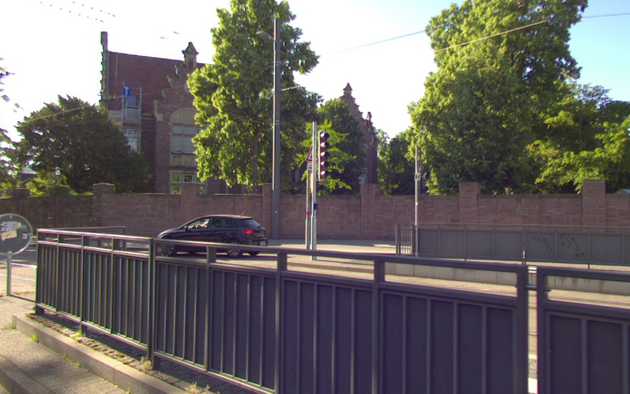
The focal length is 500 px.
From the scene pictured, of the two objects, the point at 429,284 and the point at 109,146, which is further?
the point at 109,146

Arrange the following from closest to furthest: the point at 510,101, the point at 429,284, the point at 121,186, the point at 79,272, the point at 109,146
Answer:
1. the point at 429,284
2. the point at 79,272
3. the point at 510,101
4. the point at 109,146
5. the point at 121,186

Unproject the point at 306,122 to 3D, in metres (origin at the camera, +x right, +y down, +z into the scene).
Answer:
(-0.49, -4.36, 30.19)

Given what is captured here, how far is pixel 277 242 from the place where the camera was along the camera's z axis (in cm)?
1725

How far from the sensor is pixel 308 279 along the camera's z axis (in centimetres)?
1183

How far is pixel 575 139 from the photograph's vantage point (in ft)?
96.8

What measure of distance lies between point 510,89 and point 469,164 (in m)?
3.99

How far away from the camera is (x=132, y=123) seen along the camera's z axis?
156 feet

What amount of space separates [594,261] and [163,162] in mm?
43082

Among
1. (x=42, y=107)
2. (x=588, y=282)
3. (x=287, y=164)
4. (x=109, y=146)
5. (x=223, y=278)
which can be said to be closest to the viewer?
(x=588, y=282)

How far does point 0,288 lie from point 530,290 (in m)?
10.6

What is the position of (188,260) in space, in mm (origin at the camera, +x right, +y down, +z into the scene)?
(-4169, 2048, 16627)

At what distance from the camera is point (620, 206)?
18.7 meters

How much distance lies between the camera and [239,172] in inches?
1359

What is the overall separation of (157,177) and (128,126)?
5.32 m

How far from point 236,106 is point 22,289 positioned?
20.1 m

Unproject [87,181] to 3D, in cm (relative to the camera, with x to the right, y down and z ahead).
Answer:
(-1619, -104, 3601)

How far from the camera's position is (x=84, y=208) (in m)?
26.1

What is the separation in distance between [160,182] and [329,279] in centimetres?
3995

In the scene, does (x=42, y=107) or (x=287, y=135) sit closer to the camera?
(x=287, y=135)

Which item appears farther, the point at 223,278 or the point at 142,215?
the point at 142,215

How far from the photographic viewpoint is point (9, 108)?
3540 centimetres

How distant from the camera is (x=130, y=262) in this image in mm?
16087
